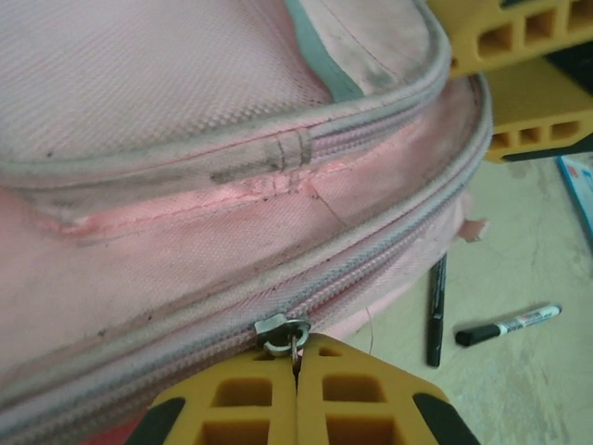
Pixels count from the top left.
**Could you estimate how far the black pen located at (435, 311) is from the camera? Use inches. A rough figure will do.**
It's about 11 in away.

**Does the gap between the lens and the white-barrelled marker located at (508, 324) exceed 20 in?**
No.

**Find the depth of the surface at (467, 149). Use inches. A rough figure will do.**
Roughly 4 in from the viewpoint.

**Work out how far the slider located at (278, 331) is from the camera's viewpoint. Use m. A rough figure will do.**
About 0.08 m from the camera.

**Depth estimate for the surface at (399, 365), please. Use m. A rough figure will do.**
It's roughly 0.24 m from the lens.

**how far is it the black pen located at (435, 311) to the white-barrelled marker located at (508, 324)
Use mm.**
About 78 mm apart.

